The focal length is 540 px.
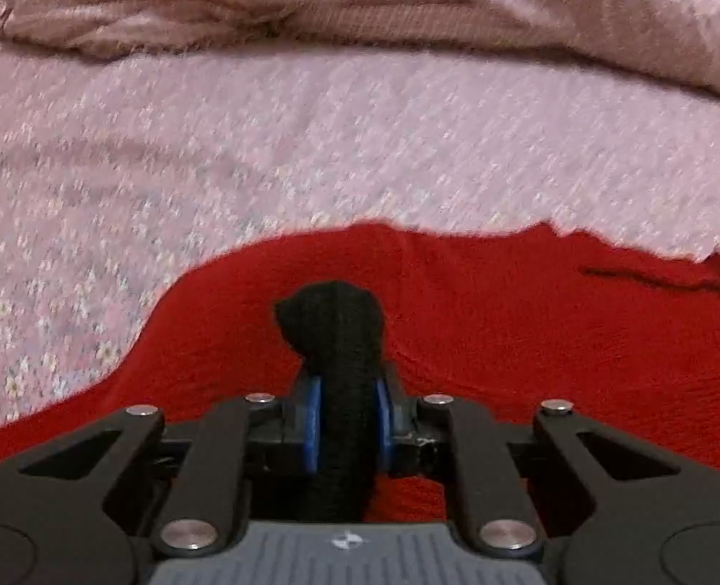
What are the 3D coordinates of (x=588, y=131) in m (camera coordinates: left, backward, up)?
(-0.209, -0.447, 0.144)

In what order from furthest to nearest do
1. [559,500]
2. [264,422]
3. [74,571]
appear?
[264,422], [559,500], [74,571]

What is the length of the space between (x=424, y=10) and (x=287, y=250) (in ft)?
1.28

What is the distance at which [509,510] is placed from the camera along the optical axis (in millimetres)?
68

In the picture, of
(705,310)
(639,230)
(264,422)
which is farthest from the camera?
(639,230)

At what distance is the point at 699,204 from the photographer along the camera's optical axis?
0.39 metres

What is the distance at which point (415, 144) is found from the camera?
1.296 feet

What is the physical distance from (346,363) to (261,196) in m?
0.22

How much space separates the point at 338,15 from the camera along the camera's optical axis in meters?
0.51

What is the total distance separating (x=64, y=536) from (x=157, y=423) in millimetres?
36

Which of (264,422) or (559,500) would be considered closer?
(559,500)

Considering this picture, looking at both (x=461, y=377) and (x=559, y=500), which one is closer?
(x=559, y=500)

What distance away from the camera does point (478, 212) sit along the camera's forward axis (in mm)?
342

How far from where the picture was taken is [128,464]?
0.08 metres

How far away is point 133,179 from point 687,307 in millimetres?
358

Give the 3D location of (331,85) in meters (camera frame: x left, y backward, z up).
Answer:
(0.025, -0.457, 0.184)

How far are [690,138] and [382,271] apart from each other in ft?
1.39

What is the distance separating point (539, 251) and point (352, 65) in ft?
0.97

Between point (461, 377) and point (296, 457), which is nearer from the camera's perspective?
point (296, 457)

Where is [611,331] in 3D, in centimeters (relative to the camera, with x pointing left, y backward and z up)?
(-13.0, -25.9, -2.2)

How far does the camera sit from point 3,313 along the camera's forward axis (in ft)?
0.77

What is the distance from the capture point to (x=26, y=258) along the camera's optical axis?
0.26m

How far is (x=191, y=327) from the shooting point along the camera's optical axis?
0.19 meters
